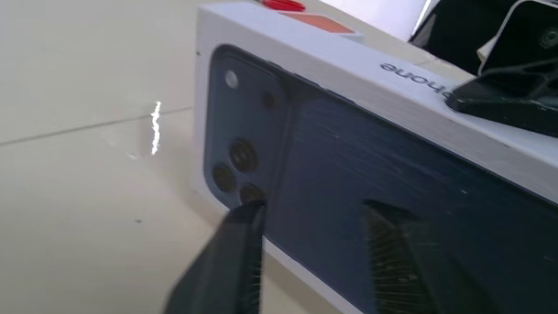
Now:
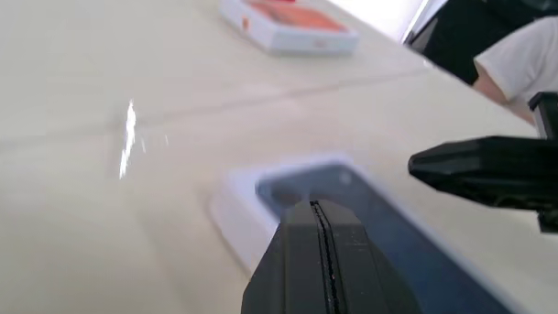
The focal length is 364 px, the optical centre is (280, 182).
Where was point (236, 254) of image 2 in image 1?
hidden
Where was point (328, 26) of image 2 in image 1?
[336, 28]
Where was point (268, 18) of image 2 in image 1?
hidden
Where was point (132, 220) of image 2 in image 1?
hidden
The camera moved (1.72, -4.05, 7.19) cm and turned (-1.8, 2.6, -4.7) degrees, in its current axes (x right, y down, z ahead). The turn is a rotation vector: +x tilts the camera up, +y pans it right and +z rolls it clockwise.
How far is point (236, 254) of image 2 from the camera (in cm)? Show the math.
Match in image 1: hidden, so can't triangulate
Depth ≈ 17.3 cm
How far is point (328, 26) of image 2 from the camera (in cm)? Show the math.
Match in image 1: (336, 28)
Lens distortion: small
Corrected for the turn = (336, 28) rotated by (1.8, -2.6, 4.7) degrees = (333, 20)
Disparity in y = 20 - 26 = -6 px, too small to triangulate
Depth ≈ 48.0 cm
